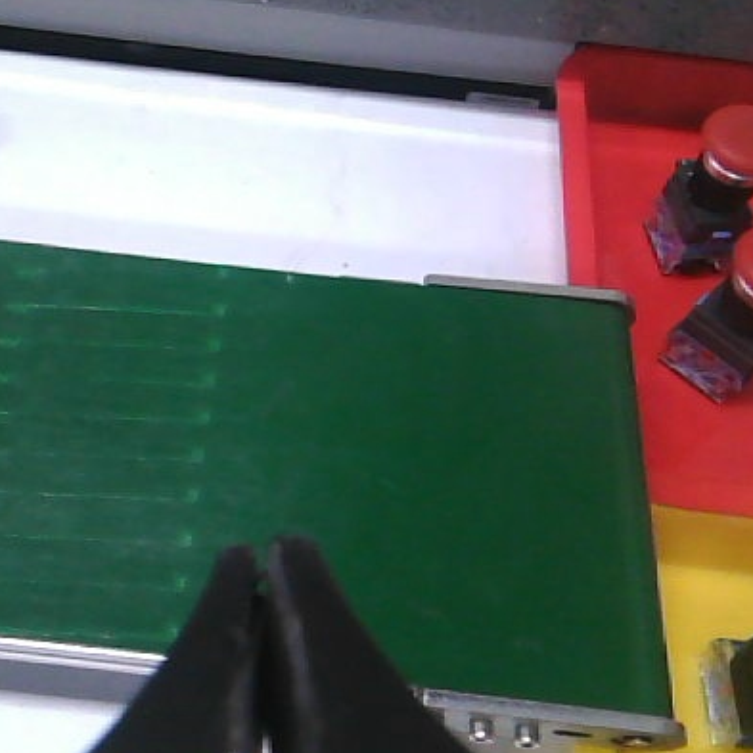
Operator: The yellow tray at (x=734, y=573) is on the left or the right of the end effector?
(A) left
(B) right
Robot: B
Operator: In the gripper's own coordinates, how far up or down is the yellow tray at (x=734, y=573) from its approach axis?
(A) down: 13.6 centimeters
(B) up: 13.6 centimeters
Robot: A
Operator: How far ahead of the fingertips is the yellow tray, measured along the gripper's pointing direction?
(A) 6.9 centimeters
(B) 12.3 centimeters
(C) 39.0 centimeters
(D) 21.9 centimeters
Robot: D
